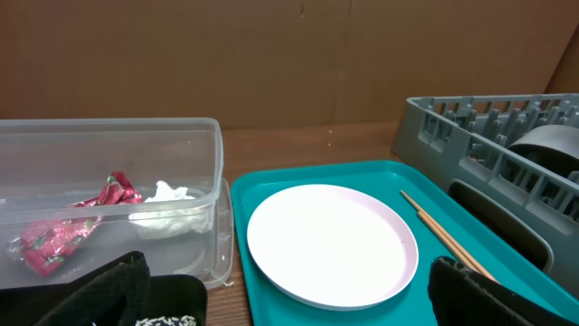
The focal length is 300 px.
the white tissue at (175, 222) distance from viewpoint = 0.239 m
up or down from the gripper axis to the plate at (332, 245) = down
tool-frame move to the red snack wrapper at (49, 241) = 0.197 m to the left, 0.089 m down, 0.114 m forward
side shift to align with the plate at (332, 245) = 0.048 m to the right
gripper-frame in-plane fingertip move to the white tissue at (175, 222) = 0.093 m to the left, 0.076 m down
